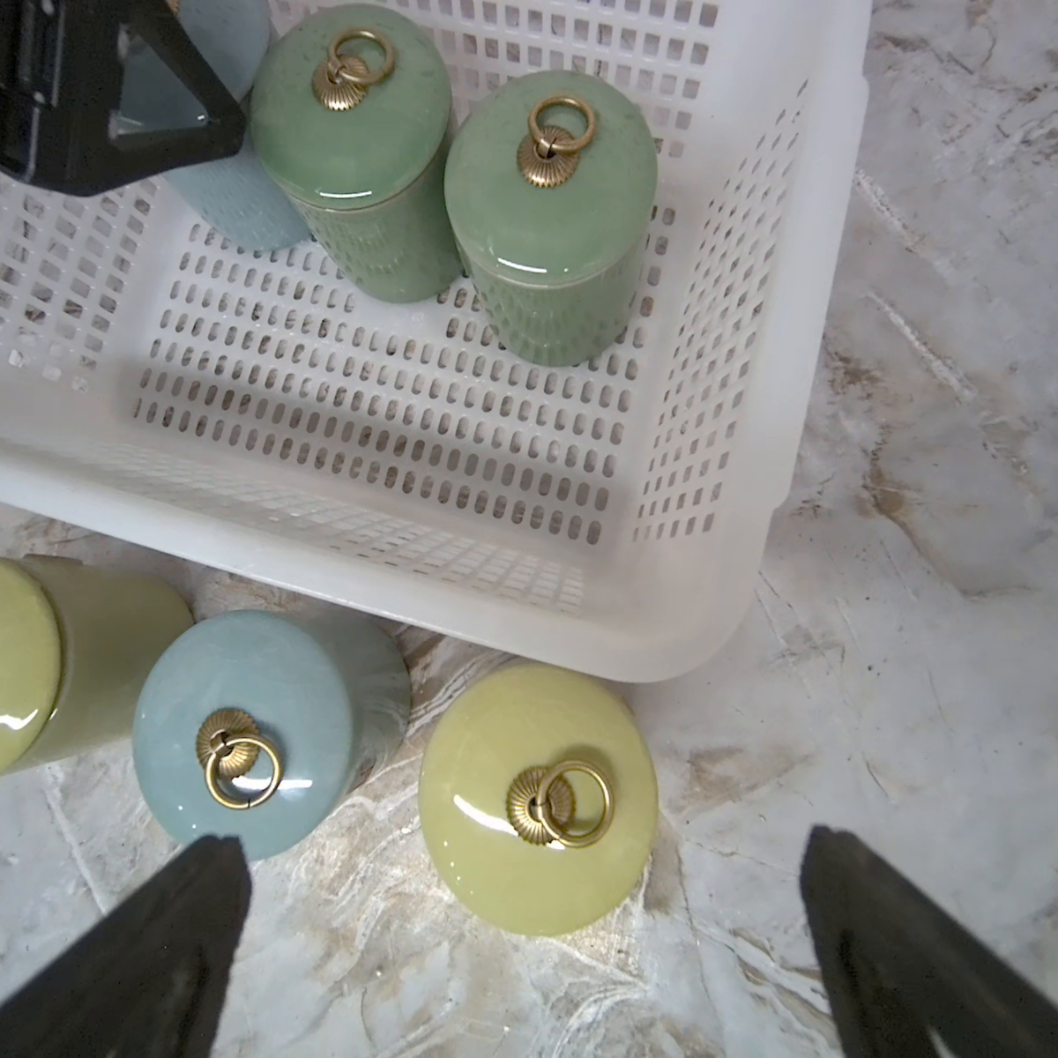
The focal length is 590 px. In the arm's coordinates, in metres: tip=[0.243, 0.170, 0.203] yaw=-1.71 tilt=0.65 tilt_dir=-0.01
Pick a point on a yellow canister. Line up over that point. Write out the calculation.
Yellow canister: at (537, 733)
Going straight down, the gripper lands at: (557, 756)
Gap right in the image ≈ -0.007 m
Gap up in the image ≈ 0.006 m
Image right, in the arm's axes = (cos(yaw), sin(yaw)) = (cos(-1.71), sin(-1.71)) = (-0.139, -0.990)
Image up, in the arm's axes = (-sin(yaw), cos(yaw)) = (0.990, -0.139)
Move = gap right · image right + gap up · image up = -0.007 · (-0.139, -0.990) + 0.006 · (0.990, -0.139) = (0.007, 0.006) m
Target = tip + move = (0.243, 0.170) + (0.007, 0.006) = (0.250, 0.176) m
Distance to move = √(0.007² + 0.006²) = 0.009 m
Already lined up (within 0.02 m)? 0.009 < 0.02, so yes
